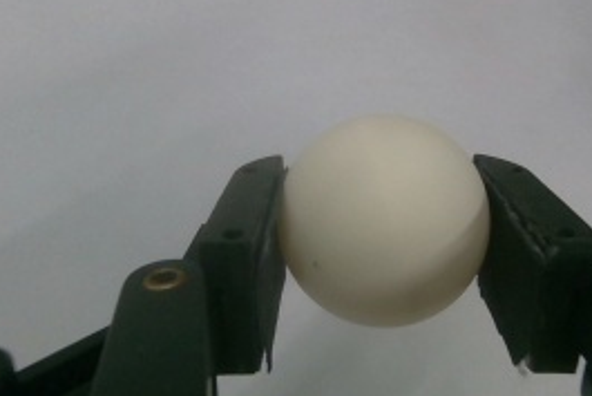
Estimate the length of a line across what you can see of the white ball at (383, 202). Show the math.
Real size ≈ 3.4 cm
Edge pixels: (383, 117), (383, 325)
Size in the image = 325 − 117 = 208 px
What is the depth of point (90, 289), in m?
0.161
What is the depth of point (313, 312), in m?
0.177
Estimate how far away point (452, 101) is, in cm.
25.1
